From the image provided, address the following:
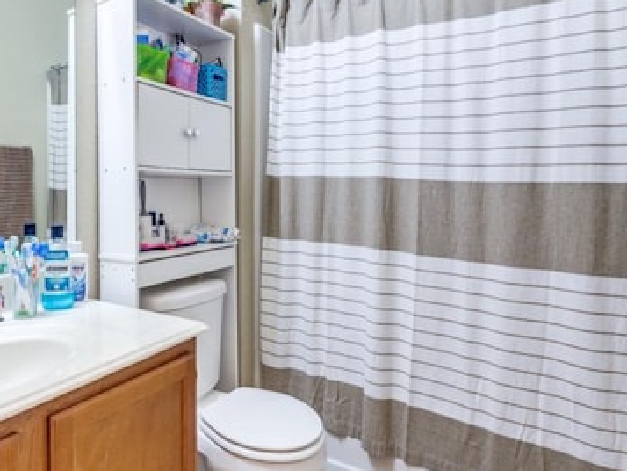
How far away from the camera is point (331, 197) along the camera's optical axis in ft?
6.05

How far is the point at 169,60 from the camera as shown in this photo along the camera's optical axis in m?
1.42

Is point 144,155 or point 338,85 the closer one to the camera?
point 144,155

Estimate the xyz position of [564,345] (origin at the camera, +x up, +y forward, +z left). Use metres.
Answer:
(-0.31, 1.58, -0.73)

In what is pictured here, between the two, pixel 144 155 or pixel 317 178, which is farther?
pixel 317 178

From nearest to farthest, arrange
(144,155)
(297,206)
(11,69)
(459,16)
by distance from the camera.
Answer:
(11,69), (144,155), (459,16), (297,206)

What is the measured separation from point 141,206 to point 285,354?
89 centimetres

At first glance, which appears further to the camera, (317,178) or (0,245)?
(317,178)

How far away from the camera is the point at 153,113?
1.32m

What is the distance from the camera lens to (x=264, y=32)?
1890 millimetres

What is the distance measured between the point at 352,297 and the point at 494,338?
0.48m

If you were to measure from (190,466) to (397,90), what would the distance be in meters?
1.39

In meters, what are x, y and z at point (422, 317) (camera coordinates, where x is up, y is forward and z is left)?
(-0.27, 1.74, -0.36)

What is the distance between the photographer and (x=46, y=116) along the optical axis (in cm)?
115

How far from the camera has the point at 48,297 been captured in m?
1.11

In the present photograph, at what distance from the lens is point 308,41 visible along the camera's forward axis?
1818 mm

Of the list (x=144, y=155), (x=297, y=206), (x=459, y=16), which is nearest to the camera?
(x=144, y=155)

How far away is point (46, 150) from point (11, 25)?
35 centimetres

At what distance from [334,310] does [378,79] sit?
91 centimetres

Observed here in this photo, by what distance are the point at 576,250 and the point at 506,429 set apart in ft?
2.03

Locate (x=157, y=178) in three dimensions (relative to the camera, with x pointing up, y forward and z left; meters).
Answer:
(0.21, 1.56, 0.58)

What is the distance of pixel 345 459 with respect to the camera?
195 cm

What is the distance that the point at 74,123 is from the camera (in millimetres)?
1240
